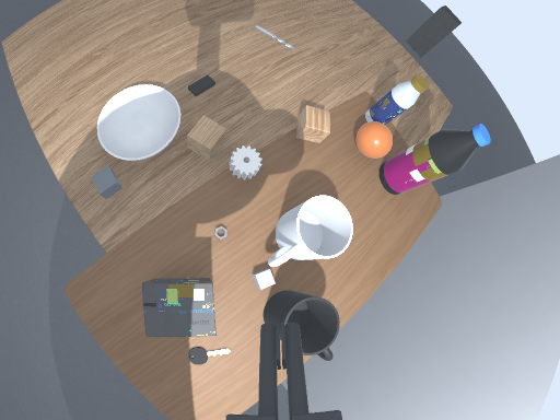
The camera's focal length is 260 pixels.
Identify the one closer to the camera: the box at (178, 307) or the key at (203, 354). Tell me briefly. Answer: The box is in front.
What's the extra depth of the spot at (233, 125) beyond the cube at (264, 279) in cm? Tell me briefly. Answer: The spot at (233, 125) is farther by 5.6 cm.
Let me know whether the gear at (243, 167) is farther from the camera than 62 cm. Return a boolean. Answer: false
